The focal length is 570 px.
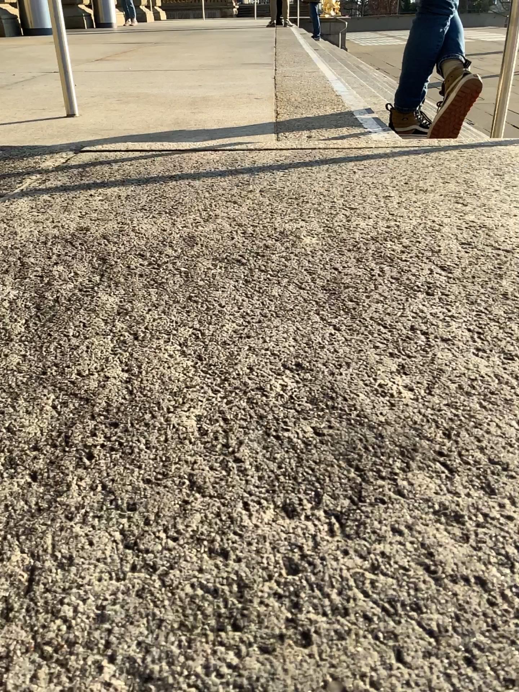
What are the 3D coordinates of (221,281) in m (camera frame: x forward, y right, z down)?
(0.69, -0.04, -0.07)

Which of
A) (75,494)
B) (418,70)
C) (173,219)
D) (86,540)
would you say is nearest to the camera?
(86,540)

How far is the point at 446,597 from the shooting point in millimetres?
330

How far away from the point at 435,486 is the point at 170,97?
243cm

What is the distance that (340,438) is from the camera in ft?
1.46

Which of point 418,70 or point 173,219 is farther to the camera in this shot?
point 418,70

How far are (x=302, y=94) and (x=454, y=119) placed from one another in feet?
2.89

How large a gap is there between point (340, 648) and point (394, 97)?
207cm

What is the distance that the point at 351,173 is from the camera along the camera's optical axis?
1.14 m

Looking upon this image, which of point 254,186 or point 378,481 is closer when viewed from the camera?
point 378,481

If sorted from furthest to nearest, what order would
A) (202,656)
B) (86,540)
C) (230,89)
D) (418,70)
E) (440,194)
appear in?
(230,89)
(418,70)
(440,194)
(86,540)
(202,656)

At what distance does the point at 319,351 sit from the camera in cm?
55

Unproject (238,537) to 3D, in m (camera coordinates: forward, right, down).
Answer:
(0.37, -0.01, 0.13)

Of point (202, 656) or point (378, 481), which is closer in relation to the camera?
point (202, 656)

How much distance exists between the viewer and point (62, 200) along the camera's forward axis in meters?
1.00

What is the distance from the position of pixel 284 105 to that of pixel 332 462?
2.10m

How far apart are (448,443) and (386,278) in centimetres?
29

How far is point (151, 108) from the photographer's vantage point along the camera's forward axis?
2234 millimetres

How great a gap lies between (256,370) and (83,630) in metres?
0.26

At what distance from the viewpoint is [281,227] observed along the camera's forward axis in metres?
0.84

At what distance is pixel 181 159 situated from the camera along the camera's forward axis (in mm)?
1327

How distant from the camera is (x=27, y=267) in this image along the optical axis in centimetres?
74

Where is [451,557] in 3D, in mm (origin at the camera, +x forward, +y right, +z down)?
(352, 119, 134)
